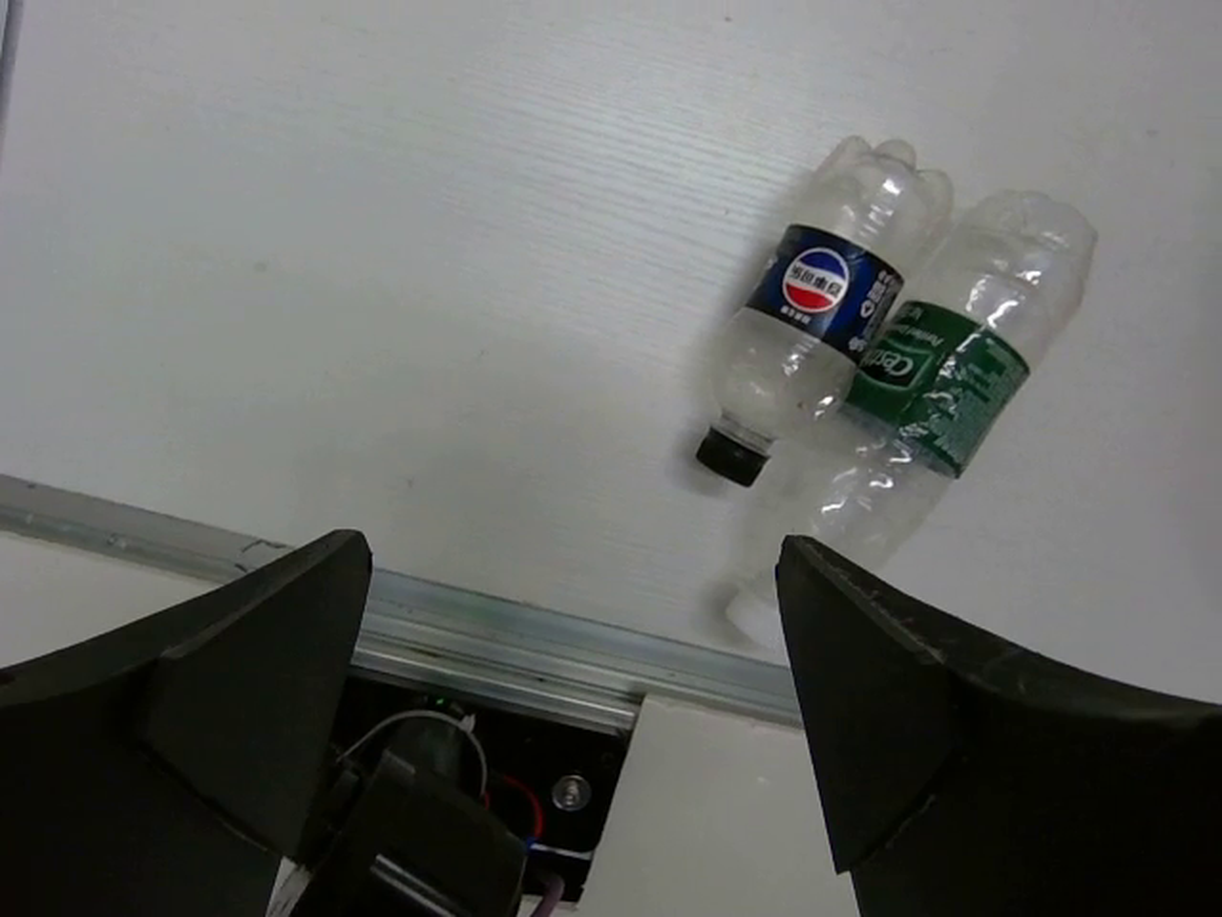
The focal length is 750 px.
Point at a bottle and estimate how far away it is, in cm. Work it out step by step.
Position in the image: (871, 214)
Opposite edges: (713, 468), (911, 151)
Apparent size = √((911 - 713)² + (468 - 151)²) = 374 px
Real size ≈ 16.3 cm
Distance from the camera = focal length · real size / apparent size = 750 · 16.3 / 374 = 32.7 cm
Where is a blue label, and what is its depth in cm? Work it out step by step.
Position in the image: (825, 285)
Opposite edges: (774, 261), (882, 317)
Apparent size = √((882 - 774)² + (317 - 261)²) = 122 px
Real size ≈ 5.2 cm
Distance from the camera = focal length · real size / apparent size = 750 · 5.2 / 122 = 32.0 cm
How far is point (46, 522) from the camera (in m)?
0.358
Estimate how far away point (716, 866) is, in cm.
39.5
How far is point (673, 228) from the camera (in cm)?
35.0
